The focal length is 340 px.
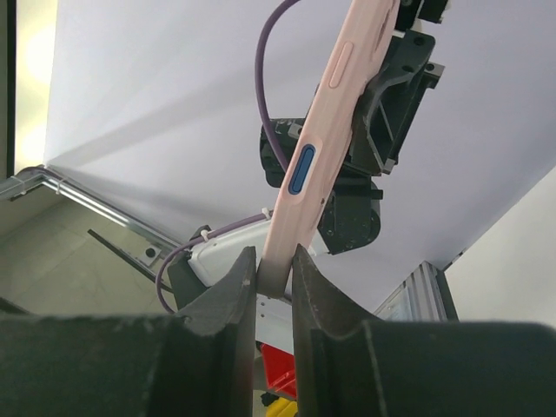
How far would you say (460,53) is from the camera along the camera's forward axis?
21.43 inches

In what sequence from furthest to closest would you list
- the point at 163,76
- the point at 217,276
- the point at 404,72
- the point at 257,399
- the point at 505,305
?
the point at 257,399
the point at 163,76
the point at 505,305
the point at 217,276
the point at 404,72

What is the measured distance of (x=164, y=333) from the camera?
0.037 m

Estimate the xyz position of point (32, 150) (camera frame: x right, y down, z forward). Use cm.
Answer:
(-170.4, -43.0, 232.1)

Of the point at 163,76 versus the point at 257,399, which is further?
the point at 257,399

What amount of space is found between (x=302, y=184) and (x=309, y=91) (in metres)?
0.541

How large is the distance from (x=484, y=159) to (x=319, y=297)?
65.4cm

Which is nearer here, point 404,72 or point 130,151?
point 404,72

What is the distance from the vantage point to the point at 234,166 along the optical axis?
2.424 feet

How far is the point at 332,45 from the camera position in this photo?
1.895 ft

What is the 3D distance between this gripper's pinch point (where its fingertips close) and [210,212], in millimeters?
687

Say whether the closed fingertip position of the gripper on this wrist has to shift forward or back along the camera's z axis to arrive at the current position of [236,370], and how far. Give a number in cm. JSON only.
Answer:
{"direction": "back", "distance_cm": 8.2}

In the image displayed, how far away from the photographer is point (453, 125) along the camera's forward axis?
1.970 ft

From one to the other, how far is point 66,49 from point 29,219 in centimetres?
306.4

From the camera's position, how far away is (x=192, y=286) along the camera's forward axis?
1.391ft

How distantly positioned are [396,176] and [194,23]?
47.7 centimetres

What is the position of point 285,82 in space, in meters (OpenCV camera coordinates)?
(0.012, -0.241, 0.626)

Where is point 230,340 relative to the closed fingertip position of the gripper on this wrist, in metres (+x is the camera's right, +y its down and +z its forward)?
(-0.007, 0.005, -0.089)

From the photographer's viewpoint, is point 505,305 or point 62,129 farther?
point 62,129

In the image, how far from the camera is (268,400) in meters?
2.614

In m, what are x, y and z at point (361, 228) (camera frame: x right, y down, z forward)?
(0.084, 0.015, 0.342)

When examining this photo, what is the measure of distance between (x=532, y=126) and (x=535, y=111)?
0.082ft

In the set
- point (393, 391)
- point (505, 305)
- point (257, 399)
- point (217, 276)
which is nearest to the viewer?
point (393, 391)

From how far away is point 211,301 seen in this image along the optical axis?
0.086m

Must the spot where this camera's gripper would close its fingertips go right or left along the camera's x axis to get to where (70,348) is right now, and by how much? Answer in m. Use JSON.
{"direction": "left", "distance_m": 0.018}

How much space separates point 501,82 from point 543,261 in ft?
0.973

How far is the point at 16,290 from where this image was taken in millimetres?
2656
